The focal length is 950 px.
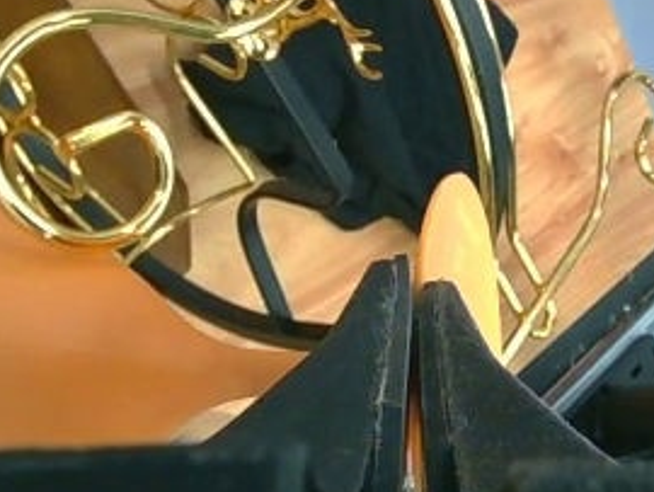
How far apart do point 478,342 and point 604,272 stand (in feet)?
2.26

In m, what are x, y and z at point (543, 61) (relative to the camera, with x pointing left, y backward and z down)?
(-0.178, -0.758, -0.151)

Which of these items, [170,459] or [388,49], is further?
[388,49]

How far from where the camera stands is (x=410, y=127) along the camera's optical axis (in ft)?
1.91

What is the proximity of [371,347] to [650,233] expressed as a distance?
0.77 meters

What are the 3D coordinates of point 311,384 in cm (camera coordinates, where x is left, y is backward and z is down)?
(0.1, -9.5, 1.3)

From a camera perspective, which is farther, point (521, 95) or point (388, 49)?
point (521, 95)

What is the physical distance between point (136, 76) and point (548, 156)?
357 millimetres

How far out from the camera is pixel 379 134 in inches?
21.72

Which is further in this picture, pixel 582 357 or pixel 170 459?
pixel 582 357

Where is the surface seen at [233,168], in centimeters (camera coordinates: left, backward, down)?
(5.2, -54.3, -4.5)

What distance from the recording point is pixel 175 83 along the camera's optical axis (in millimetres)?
525

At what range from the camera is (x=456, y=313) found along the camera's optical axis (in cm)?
11.7

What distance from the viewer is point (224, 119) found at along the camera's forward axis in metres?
0.51

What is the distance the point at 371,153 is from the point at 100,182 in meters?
0.17

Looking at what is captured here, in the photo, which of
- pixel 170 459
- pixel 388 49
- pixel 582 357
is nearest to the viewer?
pixel 170 459

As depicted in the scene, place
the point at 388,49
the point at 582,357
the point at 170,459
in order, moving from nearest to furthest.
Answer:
the point at 170,459 → the point at 388,49 → the point at 582,357

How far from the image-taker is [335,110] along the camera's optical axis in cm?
53.8

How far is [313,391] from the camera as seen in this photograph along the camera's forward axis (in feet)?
0.31

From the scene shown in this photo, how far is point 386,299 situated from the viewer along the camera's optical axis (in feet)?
0.40

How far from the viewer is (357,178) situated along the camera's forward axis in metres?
0.57

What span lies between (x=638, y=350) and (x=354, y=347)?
2.310 feet

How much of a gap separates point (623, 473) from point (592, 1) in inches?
33.55
